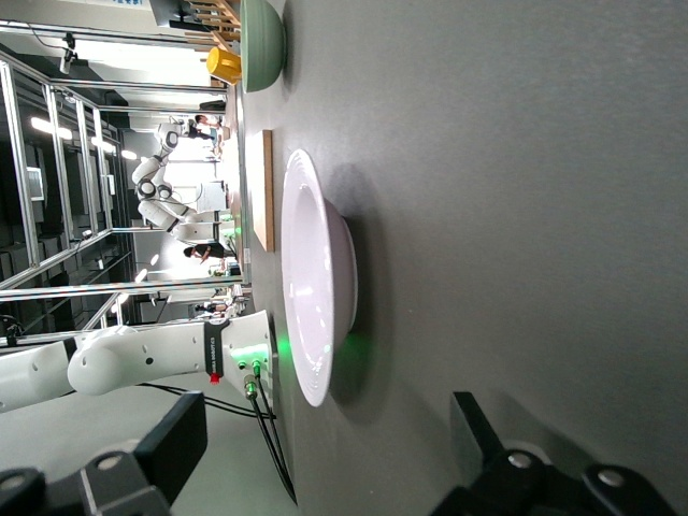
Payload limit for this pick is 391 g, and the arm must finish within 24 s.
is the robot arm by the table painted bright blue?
No, it's white.
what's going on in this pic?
A sideways view of a grey tabletop with a pale dish, a green bowl, a yellow cup and a wooden piece, with white robot arms and people in the background.
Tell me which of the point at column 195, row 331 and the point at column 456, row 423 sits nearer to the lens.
That's the point at column 456, row 423.
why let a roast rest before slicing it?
Resting helps the meat hold on to its juices when you cut it.
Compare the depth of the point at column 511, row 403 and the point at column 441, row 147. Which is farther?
The more distant is the point at column 441, row 147.
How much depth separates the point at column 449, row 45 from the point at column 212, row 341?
71.6 cm, approximately.
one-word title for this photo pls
Robotics
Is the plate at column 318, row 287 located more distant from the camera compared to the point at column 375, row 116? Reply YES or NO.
YES
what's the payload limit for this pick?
391 g
